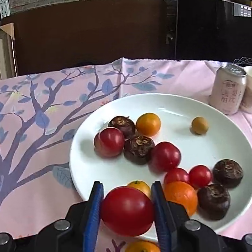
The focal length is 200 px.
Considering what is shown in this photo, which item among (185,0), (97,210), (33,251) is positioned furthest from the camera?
(185,0)

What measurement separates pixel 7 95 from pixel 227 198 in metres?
0.478

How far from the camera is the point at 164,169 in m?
0.243

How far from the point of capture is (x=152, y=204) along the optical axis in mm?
109

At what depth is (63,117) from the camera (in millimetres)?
363

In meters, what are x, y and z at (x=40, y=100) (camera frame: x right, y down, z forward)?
(-0.183, -0.057, 0.403)

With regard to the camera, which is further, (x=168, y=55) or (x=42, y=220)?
(x=168, y=55)

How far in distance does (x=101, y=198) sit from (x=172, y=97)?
0.274 meters

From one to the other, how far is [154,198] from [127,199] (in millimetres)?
16

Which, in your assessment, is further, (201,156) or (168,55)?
(168,55)

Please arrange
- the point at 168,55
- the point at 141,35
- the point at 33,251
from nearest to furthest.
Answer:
the point at 33,251 < the point at 141,35 < the point at 168,55

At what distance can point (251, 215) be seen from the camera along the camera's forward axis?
208 millimetres

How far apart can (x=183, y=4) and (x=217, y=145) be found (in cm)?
86.9

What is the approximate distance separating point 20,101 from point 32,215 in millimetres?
276

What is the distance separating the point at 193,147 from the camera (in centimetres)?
29.6

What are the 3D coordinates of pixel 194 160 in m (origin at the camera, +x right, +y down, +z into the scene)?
(0.099, 0.049, 0.277)

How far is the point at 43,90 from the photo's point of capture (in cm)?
42.6

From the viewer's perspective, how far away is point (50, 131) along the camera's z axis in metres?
0.331

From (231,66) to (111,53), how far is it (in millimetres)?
796

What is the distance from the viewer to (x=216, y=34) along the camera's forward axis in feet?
3.101

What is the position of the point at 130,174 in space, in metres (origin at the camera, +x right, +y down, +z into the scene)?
(0.005, 0.064, 0.260)

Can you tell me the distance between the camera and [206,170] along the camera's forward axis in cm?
23.0

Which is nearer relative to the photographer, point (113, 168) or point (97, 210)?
point (97, 210)
